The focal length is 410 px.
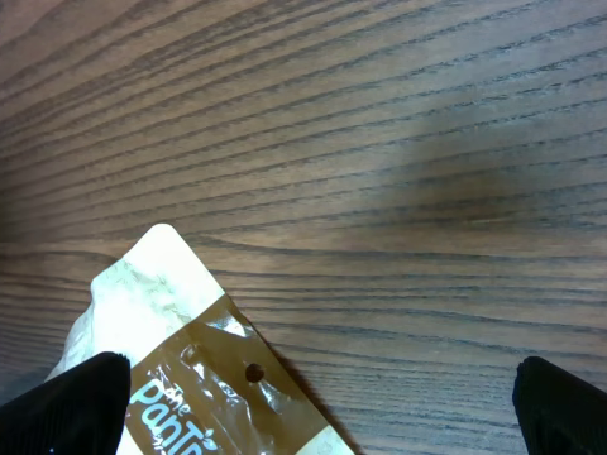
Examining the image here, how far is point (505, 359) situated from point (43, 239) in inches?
8.68

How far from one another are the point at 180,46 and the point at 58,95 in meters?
0.072

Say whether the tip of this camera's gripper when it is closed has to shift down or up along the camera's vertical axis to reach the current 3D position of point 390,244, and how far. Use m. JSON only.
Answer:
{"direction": "up", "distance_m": 0.028}

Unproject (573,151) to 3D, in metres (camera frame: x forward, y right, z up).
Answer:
(0.125, 0.086, 0.024)

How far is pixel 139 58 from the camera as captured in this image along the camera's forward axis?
0.180 m

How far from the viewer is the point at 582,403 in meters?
0.069

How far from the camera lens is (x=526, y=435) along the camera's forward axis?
0.088 metres

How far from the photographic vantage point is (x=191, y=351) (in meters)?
0.173

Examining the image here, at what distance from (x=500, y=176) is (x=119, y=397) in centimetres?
12.7

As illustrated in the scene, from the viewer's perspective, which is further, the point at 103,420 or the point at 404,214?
the point at 404,214

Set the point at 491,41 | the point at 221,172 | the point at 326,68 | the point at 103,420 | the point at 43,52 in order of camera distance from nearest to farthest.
the point at 103,420 < the point at 491,41 < the point at 326,68 < the point at 221,172 < the point at 43,52

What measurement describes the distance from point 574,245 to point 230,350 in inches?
5.31

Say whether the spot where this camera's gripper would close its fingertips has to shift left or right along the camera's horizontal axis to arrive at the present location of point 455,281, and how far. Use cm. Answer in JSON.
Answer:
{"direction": "right", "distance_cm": 5.0}

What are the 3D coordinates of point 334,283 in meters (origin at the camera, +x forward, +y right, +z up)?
(0.160, 0.012, -0.022)

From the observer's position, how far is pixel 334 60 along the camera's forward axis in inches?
5.88

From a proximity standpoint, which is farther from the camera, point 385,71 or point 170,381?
point 170,381

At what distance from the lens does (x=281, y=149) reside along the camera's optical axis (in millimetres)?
161

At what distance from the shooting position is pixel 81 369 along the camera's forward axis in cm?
8.3

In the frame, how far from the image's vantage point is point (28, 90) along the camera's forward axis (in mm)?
206

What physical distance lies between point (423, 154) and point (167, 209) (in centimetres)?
11.2

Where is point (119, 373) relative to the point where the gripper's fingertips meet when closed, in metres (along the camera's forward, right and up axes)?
(-0.001, -0.046, 0.002)

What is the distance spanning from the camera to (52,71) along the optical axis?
199 mm

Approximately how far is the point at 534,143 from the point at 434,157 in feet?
0.104

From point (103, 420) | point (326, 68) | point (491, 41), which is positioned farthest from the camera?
point (326, 68)

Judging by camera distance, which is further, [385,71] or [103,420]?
[385,71]

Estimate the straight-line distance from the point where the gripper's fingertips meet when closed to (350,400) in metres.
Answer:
0.079

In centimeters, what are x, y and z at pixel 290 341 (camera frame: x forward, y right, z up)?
(17.0, -0.5, -4.7)
